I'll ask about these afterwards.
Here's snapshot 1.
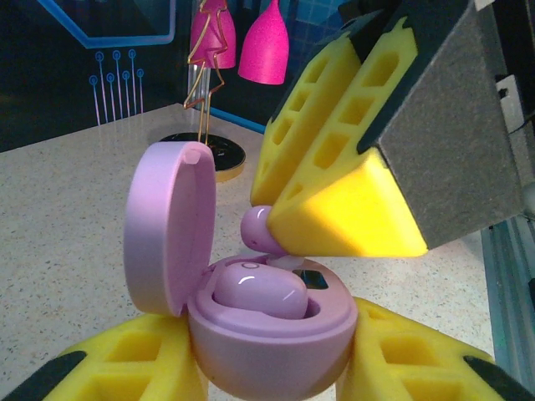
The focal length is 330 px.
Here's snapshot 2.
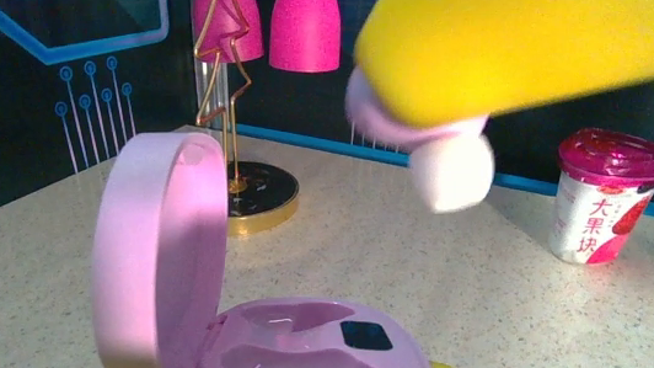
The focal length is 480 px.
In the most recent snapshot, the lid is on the left.
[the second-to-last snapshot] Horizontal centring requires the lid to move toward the right.
